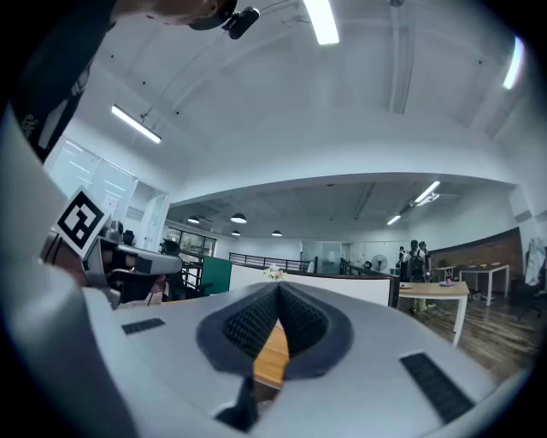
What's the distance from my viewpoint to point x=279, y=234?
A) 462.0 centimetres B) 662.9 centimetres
B)
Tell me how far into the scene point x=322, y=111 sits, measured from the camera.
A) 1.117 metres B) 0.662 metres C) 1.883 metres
C)
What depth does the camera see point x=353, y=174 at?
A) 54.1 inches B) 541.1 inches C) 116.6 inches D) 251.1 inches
A)
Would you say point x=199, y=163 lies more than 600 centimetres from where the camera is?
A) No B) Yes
A)
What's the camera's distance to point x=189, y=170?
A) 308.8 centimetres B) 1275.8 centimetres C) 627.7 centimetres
A)
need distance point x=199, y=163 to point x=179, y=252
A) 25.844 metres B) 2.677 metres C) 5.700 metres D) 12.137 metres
B)
